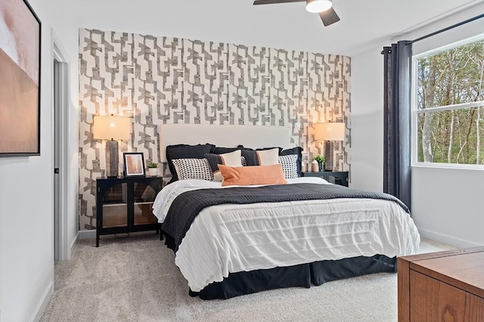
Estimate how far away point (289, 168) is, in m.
4.391
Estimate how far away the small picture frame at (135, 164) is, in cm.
426.6
